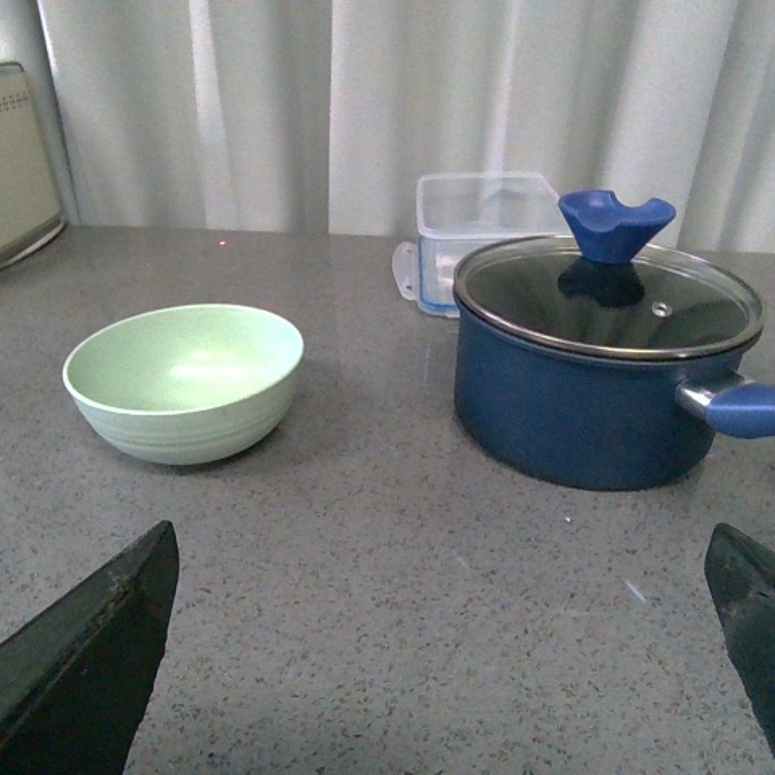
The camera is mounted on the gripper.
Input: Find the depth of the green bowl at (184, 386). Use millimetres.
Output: ~419 mm
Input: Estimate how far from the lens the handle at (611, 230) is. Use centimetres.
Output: ~32.3 cm
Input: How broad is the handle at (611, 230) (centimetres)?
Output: ~4.6 cm
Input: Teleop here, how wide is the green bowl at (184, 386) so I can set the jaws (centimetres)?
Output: ~12.1 cm
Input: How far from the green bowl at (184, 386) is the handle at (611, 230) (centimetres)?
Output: ~27.3 cm
